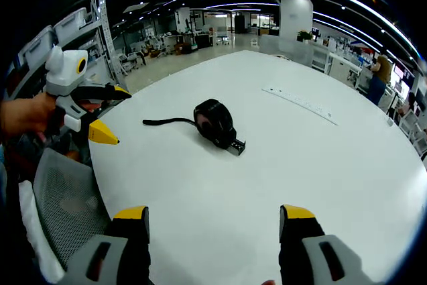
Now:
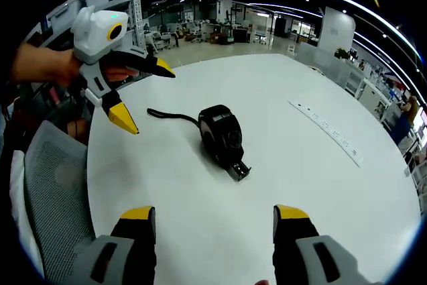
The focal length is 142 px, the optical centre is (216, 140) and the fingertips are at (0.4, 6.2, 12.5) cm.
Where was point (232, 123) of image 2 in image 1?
[223, 110]
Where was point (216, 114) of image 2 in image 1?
[209, 106]
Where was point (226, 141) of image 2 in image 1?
[222, 124]
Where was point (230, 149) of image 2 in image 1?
[226, 130]
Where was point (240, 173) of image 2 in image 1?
[238, 148]
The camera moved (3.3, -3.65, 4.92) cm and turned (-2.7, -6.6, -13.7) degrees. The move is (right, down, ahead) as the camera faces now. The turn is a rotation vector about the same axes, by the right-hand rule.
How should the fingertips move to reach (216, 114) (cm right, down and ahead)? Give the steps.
In image 1: (209, 106)
Lens distortion: small
Corrected for the turn = (209, 106) rotated by (2.7, 6.6, 13.7) degrees = (234, 100)
Parallax in x = 234 - 216 = 18 px
Pixels from centre = 234 - 216 = 18 px
Depth = (focal length * move right - pixels from centre * move ahead) / parallax = (142 * 3.3 - 18 * 4.92) / 18 = (468.6 - 88.56) / 18 = 380.04 / 18 = 21.1 cm
Right of the camera = (x - centre x) * depth / focal length = (216 - 216) * 21.1 / 142 = 0.0 cm
Down from the camera = (y - centre y) * depth / focal length = (114 - 140) * 21.1 / 142 = -3.9 cm
From the fingertips = (right, down, depth) - fingertips = (0.0, -3.9, 21.1) - (0.4, 6.2, 12.5) = (-0.4, -10.1, 8.6) cm
Is that point where the fingertips would close? no
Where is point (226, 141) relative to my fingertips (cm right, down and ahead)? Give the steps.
In image 1: (222, 124)
Lens distortion: small
Corrected for the turn = (222, 124) rotated by (2.7, 6.6, 13.7) degrees = (243, 121)
Parallax in y = 121 - 141 = -20 px
Pixels from centre = 121 - 140 = -19 px
Depth = (focal length * move down - pixels from centre * move ahead) / parallax = (142 * (-3.65) - (-19) * 4.92) / (-20) = (-518.3 - (-93.48)) / (-20) = -424.82 / (-20) = 21.2 cm
Right of the camera = (x - centre x) * depth / focal length = (226 - 216) * 21.2 / 142 = 1.5 cm
Down from the camera = (y - centre y) * depth / focal length = (141 - 140) * 21.2 / 142 = 0.1 cm
From the fingertips = (right, down, depth) - fingertips = (1.5, 0.1, 21.2) - (0.4, 6.2, 12.5) = (1.1, -6.1, 8.7) cm
Is that point where the fingertips would close? no
